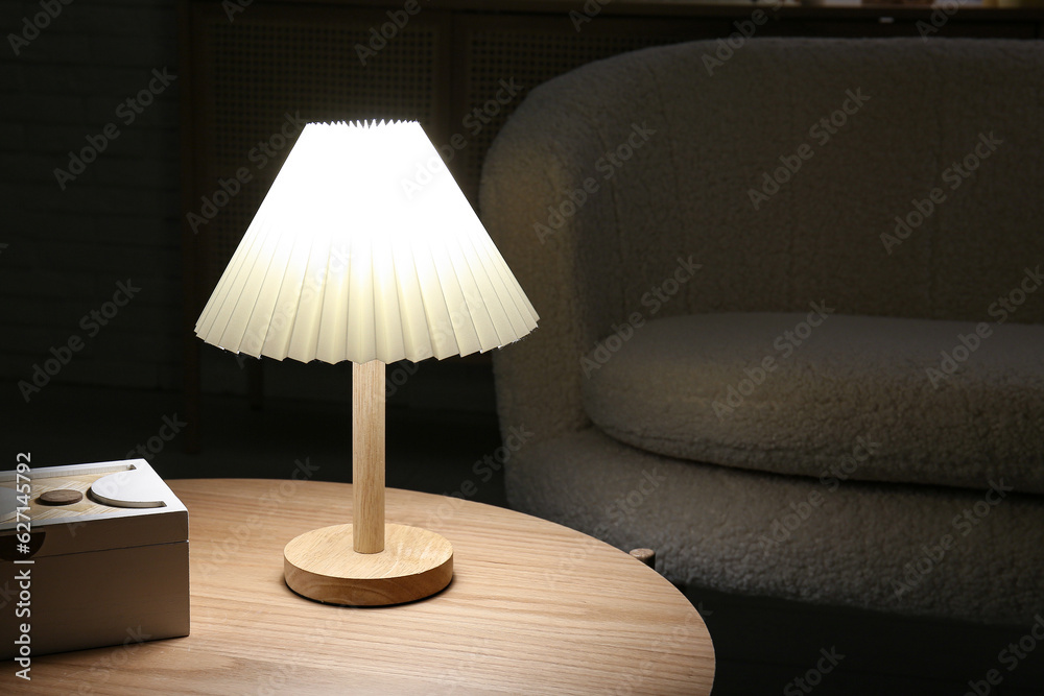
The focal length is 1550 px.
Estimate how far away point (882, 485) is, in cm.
155.2
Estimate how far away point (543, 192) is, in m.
1.648
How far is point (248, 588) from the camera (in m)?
1.104
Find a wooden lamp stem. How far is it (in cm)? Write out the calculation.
Position in the image: (369, 540)
Edge pixels: (366, 604), (369, 362)
Apparent size = √((369 - 366)² + (604 - 362)²) = 242 px
True size ≈ 17.5 cm
Depth = focal length · true size / apparent size = 1550 · 17.5 / 242 = 112.1 cm
